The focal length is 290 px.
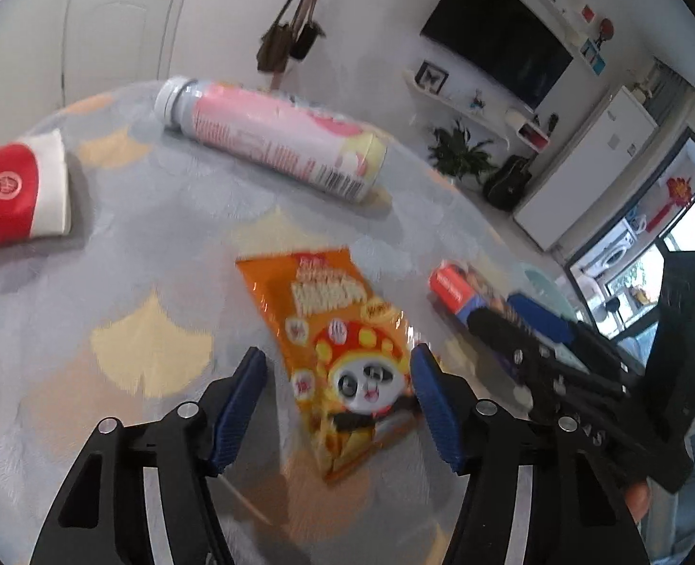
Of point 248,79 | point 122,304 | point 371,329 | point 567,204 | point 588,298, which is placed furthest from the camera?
point 588,298

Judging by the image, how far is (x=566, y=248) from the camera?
2212mm

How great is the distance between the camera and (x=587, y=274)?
257.4 centimetres

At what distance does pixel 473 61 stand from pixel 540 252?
1703mm

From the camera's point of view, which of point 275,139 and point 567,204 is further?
point 567,204

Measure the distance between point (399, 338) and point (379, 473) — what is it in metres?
0.07

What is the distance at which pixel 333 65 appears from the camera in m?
1.30

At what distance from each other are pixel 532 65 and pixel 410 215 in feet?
6.65

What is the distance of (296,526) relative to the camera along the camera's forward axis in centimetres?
8.5

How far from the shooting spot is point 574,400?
0.09m

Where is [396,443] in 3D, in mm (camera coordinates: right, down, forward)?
(24, 77, 125)

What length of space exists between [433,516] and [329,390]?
0.09 m

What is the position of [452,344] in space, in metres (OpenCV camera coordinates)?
(0.067, 0.040, 0.176)

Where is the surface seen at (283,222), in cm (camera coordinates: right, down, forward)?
(-3.9, -3.6, 17.1)

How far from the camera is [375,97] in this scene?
150.0 centimetres

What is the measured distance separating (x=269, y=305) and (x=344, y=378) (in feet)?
0.15

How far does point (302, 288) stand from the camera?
0.14 meters

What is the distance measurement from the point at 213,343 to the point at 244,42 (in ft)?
5.45

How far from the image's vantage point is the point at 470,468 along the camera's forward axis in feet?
0.20

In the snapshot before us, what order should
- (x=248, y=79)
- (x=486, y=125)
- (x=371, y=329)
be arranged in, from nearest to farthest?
(x=371, y=329) < (x=248, y=79) < (x=486, y=125)

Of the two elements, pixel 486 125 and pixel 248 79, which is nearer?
pixel 248 79

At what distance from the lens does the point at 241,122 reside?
155mm
